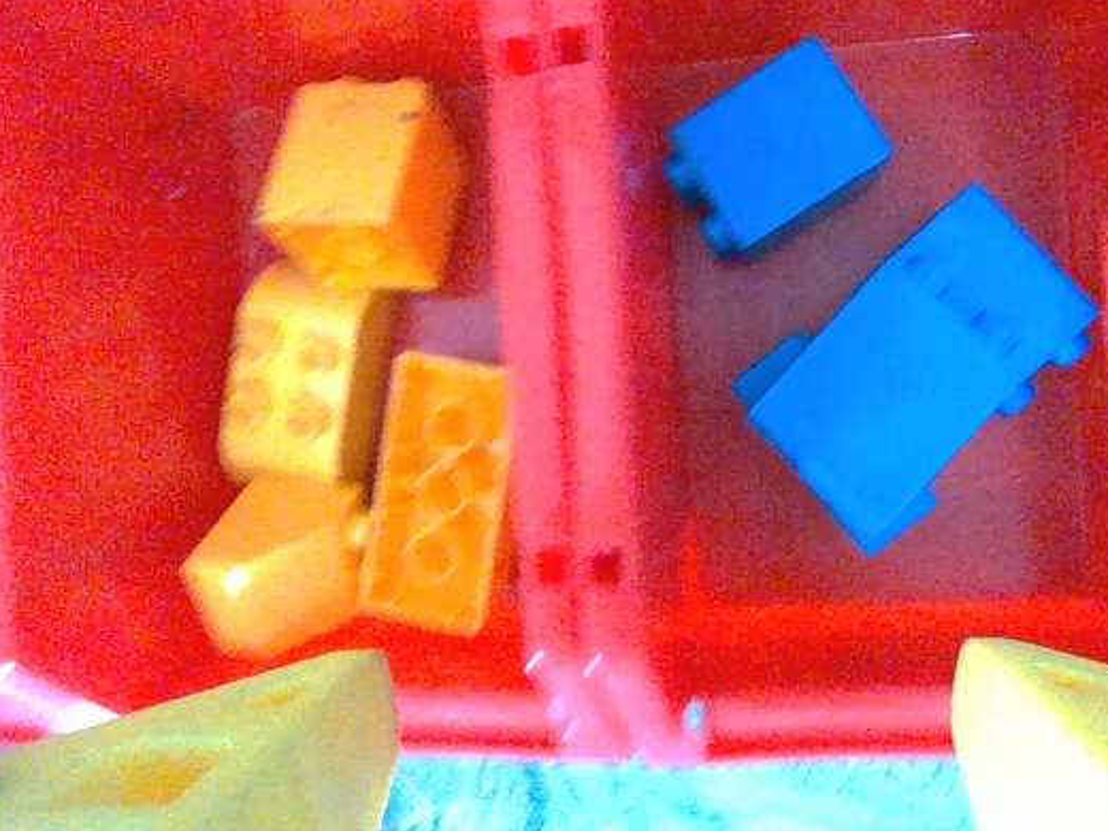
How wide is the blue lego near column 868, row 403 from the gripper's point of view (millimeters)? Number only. 32
